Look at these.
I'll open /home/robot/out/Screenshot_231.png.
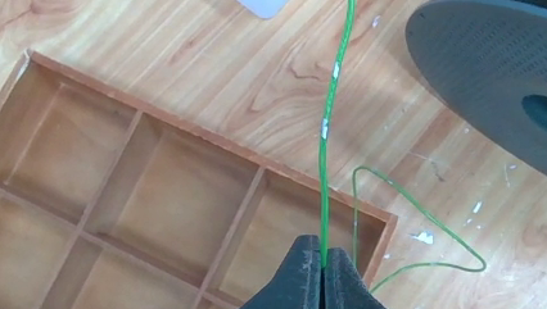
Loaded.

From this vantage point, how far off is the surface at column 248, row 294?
36.6 cm
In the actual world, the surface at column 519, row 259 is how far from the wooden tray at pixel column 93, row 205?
27.7 cm
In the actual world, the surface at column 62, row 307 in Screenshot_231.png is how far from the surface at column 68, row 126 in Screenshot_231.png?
12.5 cm
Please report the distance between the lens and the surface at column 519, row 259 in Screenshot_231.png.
35.5 cm
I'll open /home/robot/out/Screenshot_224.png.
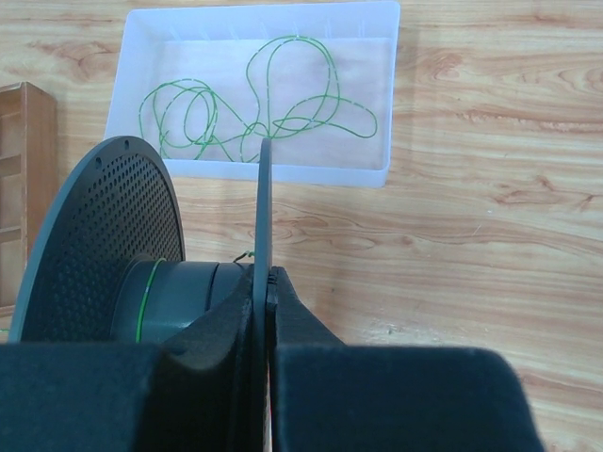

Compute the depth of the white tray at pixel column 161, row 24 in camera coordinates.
45.0 cm
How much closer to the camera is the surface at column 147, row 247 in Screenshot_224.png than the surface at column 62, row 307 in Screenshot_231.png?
17.6 cm
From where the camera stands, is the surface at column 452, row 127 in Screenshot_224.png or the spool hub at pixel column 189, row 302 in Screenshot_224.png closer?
the spool hub at pixel column 189, row 302 in Screenshot_224.png
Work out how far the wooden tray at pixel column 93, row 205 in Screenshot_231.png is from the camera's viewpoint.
34.5 cm
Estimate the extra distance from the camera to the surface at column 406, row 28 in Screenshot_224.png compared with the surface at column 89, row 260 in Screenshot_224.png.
30.6 cm
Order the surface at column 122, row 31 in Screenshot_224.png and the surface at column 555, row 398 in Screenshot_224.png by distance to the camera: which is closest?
the surface at column 555, row 398 in Screenshot_224.png
